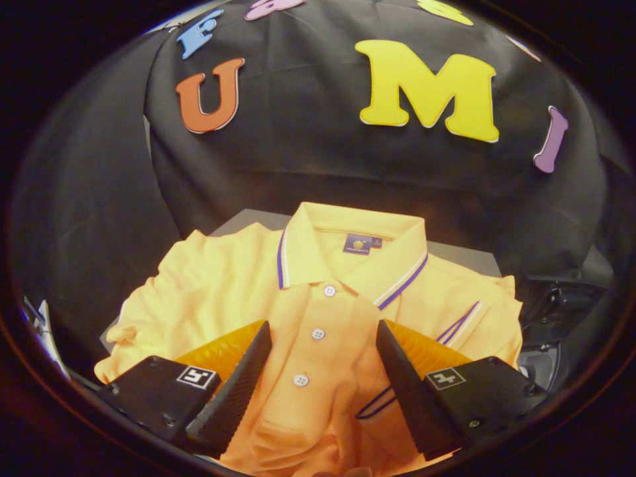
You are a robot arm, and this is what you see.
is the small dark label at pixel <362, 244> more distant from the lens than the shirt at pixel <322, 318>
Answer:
yes
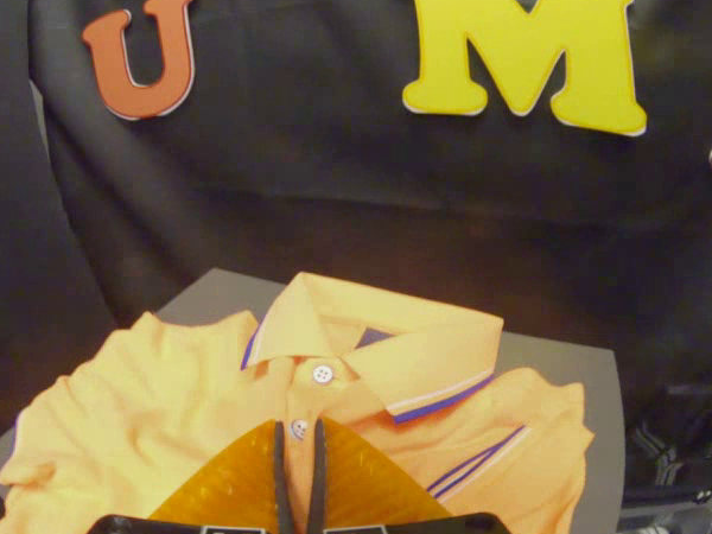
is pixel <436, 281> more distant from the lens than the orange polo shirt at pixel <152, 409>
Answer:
yes
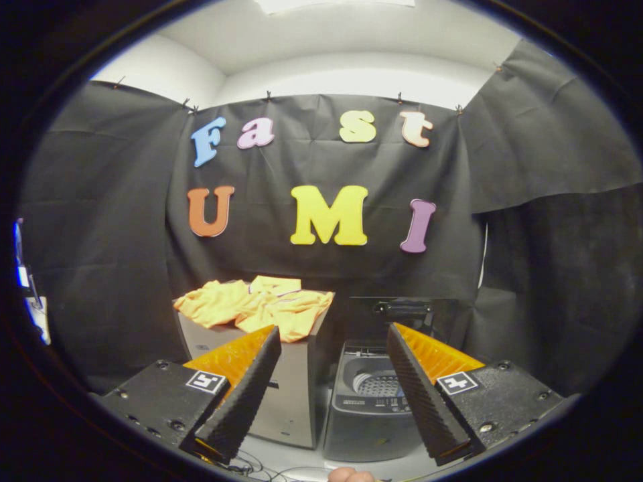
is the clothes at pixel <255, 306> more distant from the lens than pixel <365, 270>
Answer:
no
